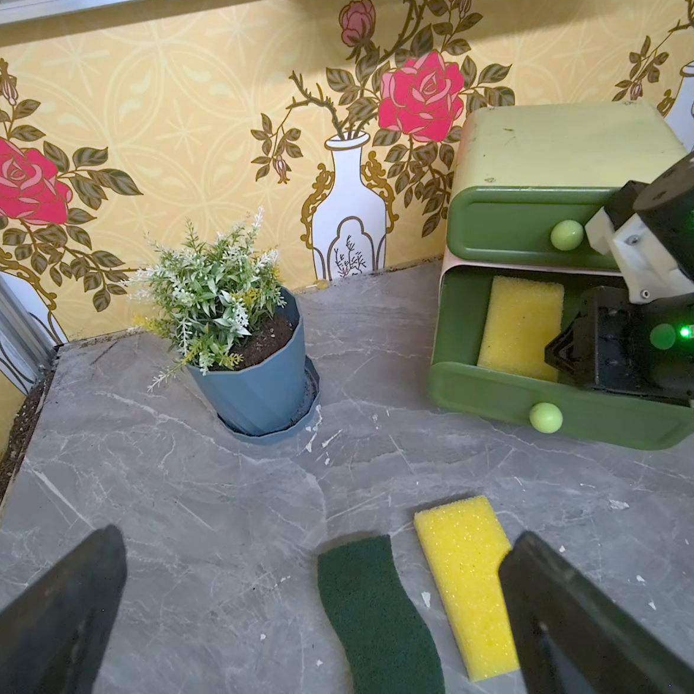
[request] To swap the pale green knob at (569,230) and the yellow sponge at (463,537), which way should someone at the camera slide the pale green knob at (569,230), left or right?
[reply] left
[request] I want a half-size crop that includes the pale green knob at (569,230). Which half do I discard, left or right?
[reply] left
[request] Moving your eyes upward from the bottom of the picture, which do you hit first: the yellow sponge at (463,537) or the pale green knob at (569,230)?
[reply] the yellow sponge
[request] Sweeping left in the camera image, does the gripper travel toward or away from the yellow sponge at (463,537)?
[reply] away from
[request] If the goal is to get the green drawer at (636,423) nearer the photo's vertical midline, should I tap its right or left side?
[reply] right
